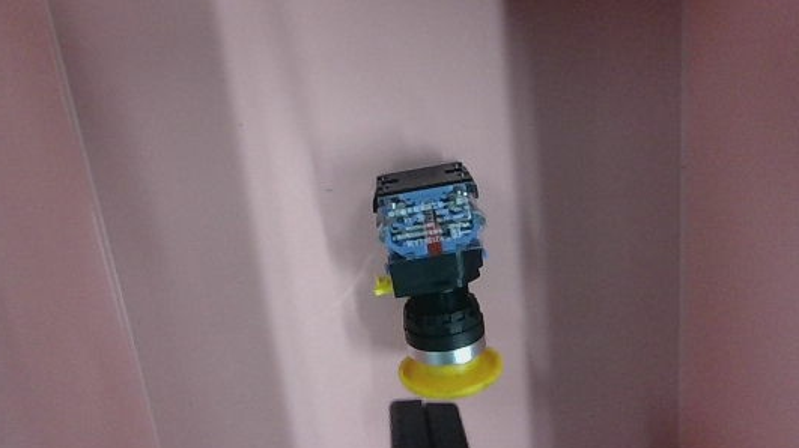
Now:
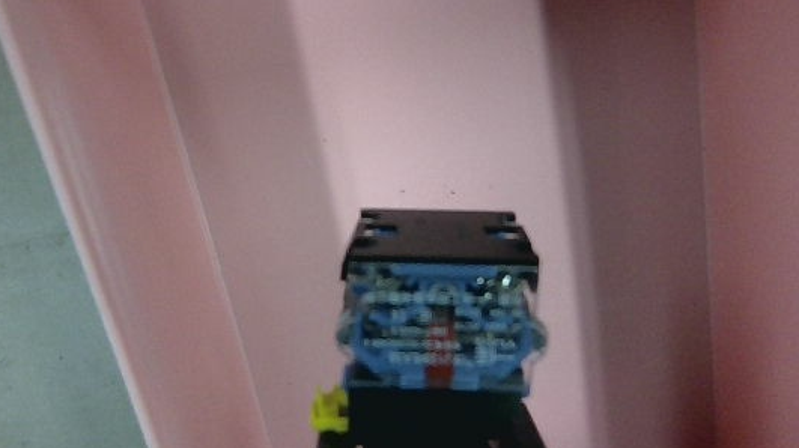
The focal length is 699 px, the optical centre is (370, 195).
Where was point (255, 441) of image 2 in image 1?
out of view
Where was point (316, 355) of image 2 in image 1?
[223, 373]
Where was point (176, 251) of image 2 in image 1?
[48, 243]
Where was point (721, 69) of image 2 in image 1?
[707, 73]
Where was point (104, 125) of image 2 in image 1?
out of view
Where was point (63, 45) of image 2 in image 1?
out of view
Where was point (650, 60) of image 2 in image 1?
[626, 58]
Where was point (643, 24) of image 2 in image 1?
[619, 15]
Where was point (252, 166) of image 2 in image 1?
[155, 149]
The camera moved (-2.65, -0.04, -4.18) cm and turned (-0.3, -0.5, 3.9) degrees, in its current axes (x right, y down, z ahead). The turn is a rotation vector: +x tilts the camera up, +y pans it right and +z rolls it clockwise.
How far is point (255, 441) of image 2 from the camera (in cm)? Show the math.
In image 1: out of view, so can't triangulate
Estimated depth ≈ 32.0 cm
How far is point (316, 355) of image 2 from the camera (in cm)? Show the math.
In image 1: (223, 373)
Lens distortion: small
With the camera's turn undone = (223, 373) rotated by (0.3, 0.5, -3.9) degrees = (242, 378)
Shift in x = 242 - 316 = -74 px
Pixels from centre = 242 - 370 = -128 px
Depth = (focal length · move right - pixels from centre · move ahead) / shift = (699 · (-2.65) - (-128) · (-4.18)) / (-74) = (-1852.35 - 535.04) / (-74) = -2387.39 / (-74) = 32.3 cm
